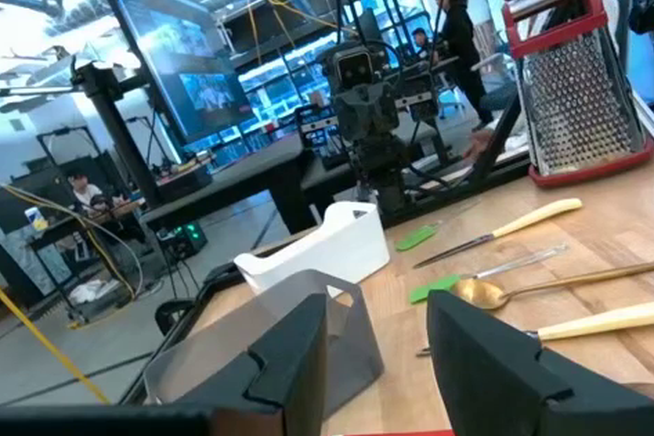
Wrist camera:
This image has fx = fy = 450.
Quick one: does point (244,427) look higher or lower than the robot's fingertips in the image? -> Lower
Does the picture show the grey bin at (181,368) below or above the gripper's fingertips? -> Below
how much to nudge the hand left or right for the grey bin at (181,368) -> Left 15.9 centimetres
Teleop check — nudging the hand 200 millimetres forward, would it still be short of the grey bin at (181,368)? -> Yes
